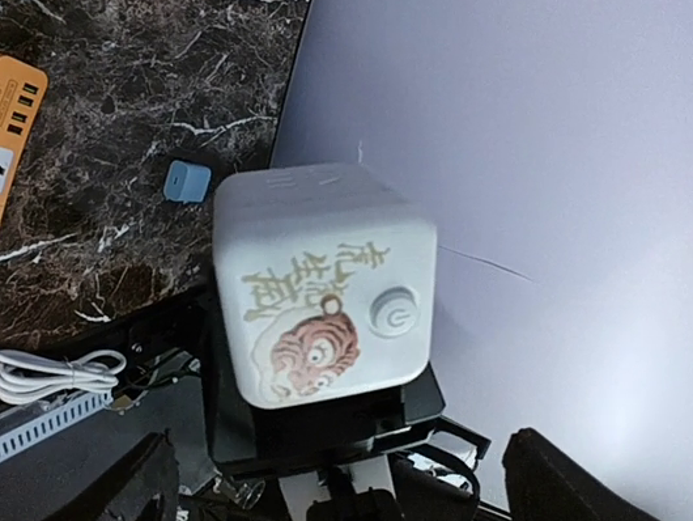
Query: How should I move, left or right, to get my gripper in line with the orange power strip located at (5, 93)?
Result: left
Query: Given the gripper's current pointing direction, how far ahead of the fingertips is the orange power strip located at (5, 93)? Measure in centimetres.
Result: 19.3 centimetres
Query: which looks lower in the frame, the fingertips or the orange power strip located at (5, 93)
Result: the fingertips
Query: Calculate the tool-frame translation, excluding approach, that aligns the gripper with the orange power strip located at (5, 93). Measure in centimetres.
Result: left by 23.1 centimetres, up by 7.0 centimetres
